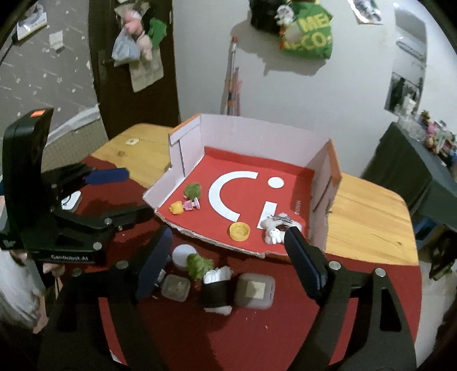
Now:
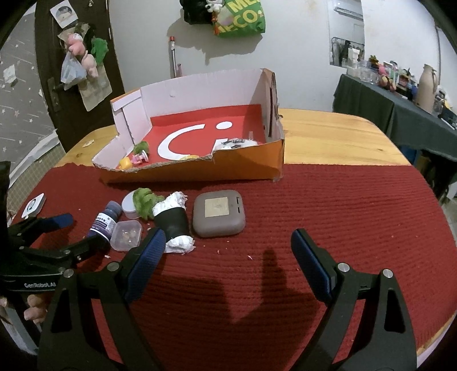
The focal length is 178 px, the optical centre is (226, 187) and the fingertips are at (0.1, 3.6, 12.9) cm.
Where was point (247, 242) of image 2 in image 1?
[268, 317]
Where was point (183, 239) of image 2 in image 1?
[225, 308]
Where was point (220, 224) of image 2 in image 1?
[254, 303]
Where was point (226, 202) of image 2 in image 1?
[263, 287]
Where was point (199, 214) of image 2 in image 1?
[240, 292]
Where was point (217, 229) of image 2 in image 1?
[251, 306]
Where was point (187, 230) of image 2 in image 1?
[228, 298]
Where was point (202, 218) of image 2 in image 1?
[243, 296]
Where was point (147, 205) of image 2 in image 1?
[200, 272]
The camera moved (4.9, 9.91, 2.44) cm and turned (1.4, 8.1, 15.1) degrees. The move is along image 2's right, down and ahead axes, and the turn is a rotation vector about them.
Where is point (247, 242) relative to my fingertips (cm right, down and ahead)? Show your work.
Same point in image 1: (268, 317)
Lens distortion: too large to triangulate
Estimated depth ≈ 15.0 cm
Right of the camera ≈ 1.9 cm
Down from the camera ≈ 4.8 cm
From the fingertips = (right, down, depth) - fingertips = (1.9, 4.8, 15.0) - (0.1, 3.6, 12.9) = (1.8, 1.2, 2.1) cm
Would the fingertips close on that exact spot? no
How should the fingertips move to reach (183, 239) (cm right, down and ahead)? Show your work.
Same point in image 1: (225, 308)
Lens distortion: too large to triangulate
Estimated depth ≈ 14.5 cm
Right of the camera ≈ -3.7 cm
Down from the camera ≈ 4.5 cm
From the fingertips = (right, down, depth) - fingertips = (-3.7, 4.5, 14.5) - (0.1, 3.6, 12.9) = (-3.8, 0.9, 1.6) cm
Would the fingertips close on that exact spot? maybe
